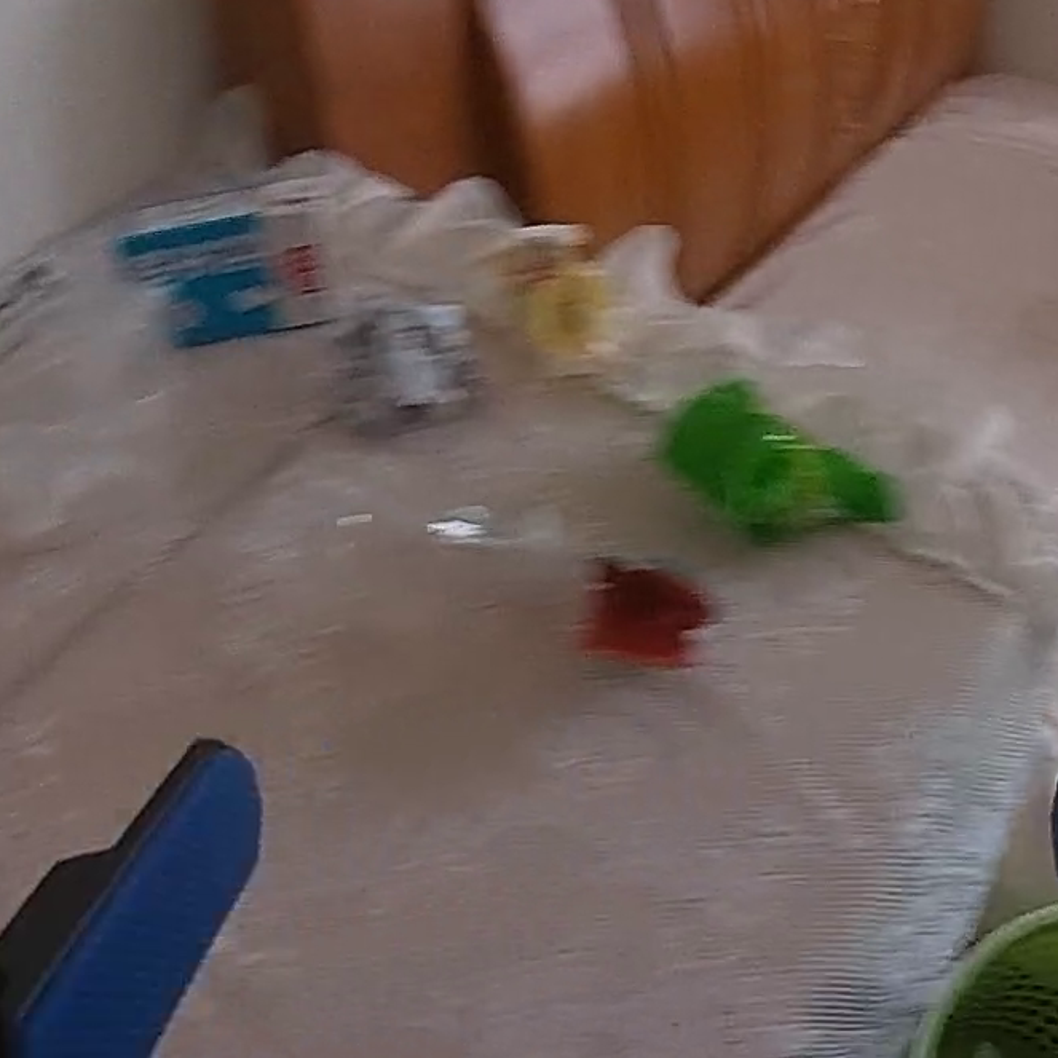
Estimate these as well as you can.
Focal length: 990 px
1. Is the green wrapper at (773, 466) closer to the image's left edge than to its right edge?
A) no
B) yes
A
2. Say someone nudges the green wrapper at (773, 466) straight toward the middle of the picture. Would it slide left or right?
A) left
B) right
A
